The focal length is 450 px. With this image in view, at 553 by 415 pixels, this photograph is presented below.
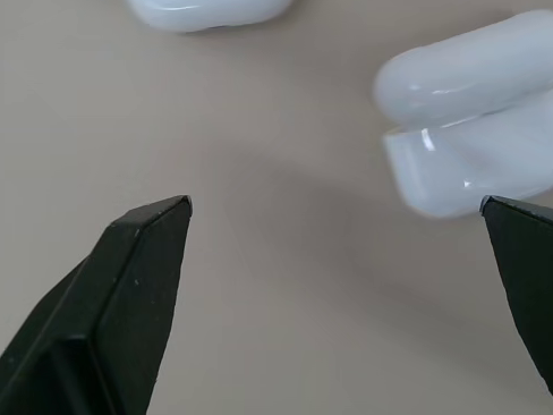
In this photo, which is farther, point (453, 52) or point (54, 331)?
point (453, 52)

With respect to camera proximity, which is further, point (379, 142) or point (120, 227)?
point (379, 142)

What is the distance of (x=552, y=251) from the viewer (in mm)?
75

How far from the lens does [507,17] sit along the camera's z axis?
12.9 cm

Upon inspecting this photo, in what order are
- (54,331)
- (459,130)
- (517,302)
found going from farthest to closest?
(459,130) > (517,302) > (54,331)

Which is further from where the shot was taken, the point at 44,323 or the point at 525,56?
the point at 525,56

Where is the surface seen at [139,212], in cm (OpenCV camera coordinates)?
(-2.6, 0.1, 8.8)

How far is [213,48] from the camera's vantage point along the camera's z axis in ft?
0.437

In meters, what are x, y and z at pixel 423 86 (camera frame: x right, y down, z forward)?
(0.038, -0.031, 0.111)

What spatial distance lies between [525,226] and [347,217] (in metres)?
0.058

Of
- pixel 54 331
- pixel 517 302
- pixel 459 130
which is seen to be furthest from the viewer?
pixel 459 130

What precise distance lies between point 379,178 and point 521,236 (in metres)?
0.056

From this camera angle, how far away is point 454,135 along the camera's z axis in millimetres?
122

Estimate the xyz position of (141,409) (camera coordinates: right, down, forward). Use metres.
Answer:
(-0.022, 0.033, 0.074)

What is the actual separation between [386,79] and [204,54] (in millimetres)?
55

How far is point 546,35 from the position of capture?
105mm

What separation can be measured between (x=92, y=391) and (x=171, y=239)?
3.3 cm

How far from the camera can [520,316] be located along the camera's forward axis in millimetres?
85

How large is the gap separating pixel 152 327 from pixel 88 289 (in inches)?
0.63

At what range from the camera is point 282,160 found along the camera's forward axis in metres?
0.134

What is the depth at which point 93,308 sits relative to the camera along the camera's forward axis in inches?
2.47

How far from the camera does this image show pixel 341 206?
0.136m
